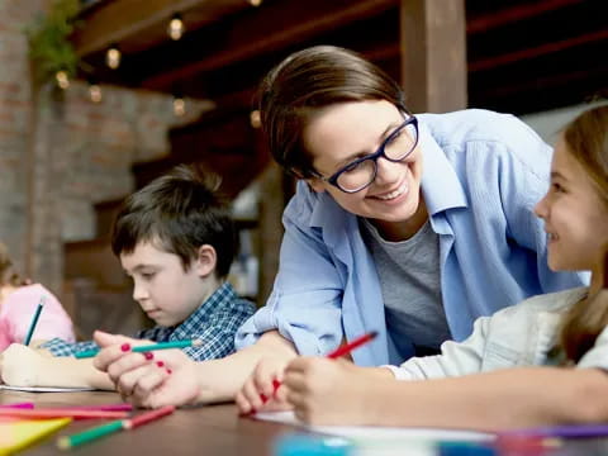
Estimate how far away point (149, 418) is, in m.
0.931
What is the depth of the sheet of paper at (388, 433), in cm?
76.0
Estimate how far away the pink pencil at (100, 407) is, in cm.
107.5
